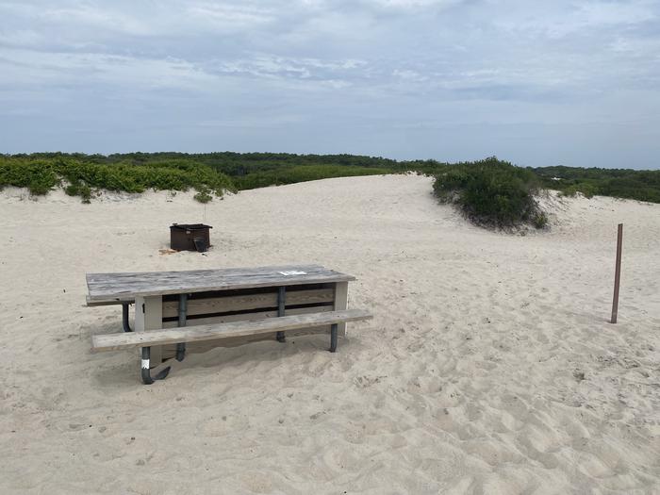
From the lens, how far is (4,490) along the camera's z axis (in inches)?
117

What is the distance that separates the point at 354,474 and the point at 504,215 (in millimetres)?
15175

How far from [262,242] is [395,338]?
7.01m

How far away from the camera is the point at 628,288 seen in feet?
26.1

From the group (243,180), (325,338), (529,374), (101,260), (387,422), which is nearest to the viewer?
(387,422)

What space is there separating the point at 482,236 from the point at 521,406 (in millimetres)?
12042

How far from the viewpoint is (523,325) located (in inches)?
238

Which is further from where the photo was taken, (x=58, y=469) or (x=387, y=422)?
(x=387, y=422)

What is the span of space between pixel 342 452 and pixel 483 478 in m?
0.86

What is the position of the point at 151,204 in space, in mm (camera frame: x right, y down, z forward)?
(-5651, -1372, 17219)

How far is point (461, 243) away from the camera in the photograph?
43.2 feet

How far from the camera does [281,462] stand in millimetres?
3303

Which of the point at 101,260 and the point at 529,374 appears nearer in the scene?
the point at 529,374

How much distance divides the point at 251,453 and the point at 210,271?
2647 mm

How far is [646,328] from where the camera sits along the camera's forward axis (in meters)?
5.74

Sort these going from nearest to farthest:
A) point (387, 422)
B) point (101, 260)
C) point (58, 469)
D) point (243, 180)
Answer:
point (58, 469), point (387, 422), point (101, 260), point (243, 180)

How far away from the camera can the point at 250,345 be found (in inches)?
213

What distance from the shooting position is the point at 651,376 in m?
4.52

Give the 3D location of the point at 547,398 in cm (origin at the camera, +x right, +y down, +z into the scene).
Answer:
(167, 116, 419)

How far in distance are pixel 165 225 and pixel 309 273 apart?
9.81 m

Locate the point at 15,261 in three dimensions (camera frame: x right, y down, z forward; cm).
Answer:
(-543, 24, 940)

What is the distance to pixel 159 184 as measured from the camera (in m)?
18.3

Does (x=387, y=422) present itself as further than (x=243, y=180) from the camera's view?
No
